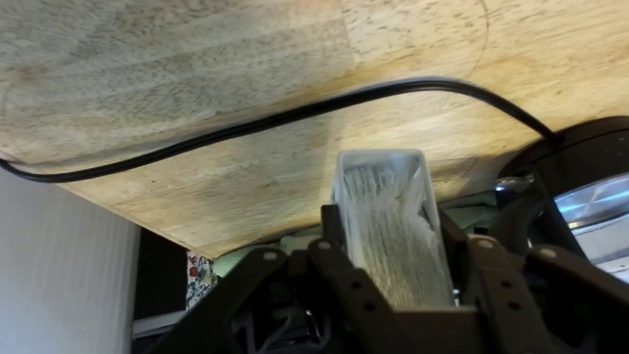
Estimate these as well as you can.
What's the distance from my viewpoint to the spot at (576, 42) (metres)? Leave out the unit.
0.219
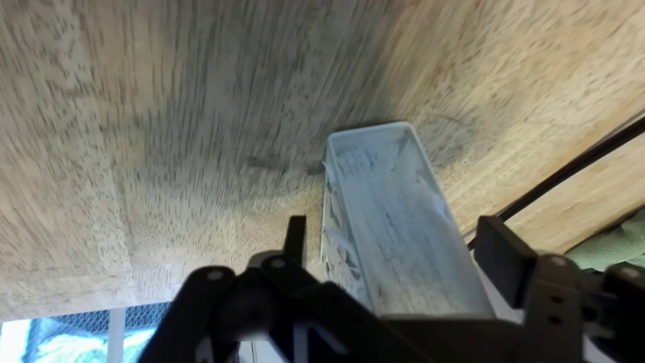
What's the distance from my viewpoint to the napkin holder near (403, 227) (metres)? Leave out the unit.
0.143
